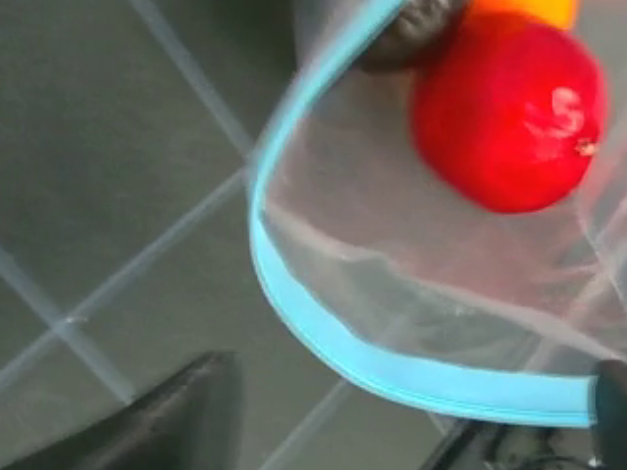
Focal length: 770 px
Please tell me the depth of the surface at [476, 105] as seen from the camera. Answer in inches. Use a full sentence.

The estimated depth of the surface at [476, 105] from the camera is 11.6 inches.

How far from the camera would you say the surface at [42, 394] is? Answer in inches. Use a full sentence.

Seen from the camera, the surface at [42, 394] lies at a depth of 12.0 inches.

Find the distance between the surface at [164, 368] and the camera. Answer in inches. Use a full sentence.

In camera coordinates, the surface at [164, 368] has a depth of 12.9 inches.

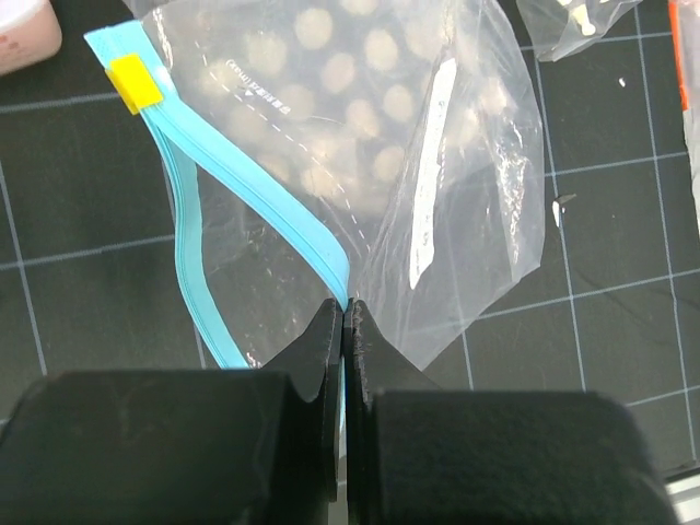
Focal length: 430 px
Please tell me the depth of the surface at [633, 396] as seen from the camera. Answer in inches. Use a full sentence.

The estimated depth of the surface at [633, 396] from the camera is 15.2 inches.

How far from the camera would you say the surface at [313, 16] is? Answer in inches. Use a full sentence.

Seen from the camera, the surface at [313, 16] lies at a depth of 12.5 inches.

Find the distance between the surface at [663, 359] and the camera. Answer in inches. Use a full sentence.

In camera coordinates, the surface at [663, 359] has a depth of 15.4 inches.

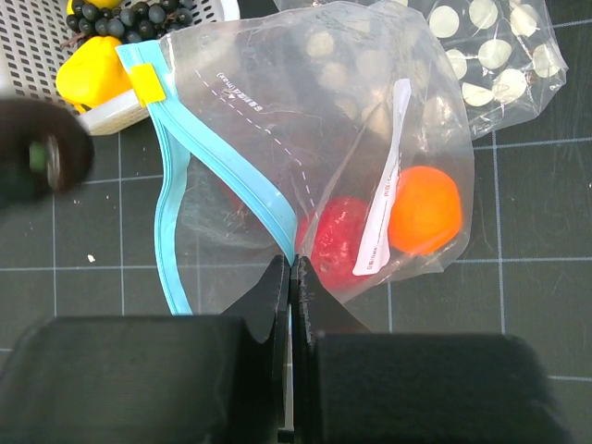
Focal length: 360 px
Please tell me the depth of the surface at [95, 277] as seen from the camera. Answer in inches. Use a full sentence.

The estimated depth of the surface at [95, 277] from the camera is 17.8 inches.

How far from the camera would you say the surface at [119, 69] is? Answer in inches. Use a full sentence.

Seen from the camera, the surface at [119, 69] lies at a depth of 15.4 inches.

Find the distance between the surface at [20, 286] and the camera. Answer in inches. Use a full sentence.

In camera coordinates, the surface at [20, 286] has a depth of 18.9 inches.

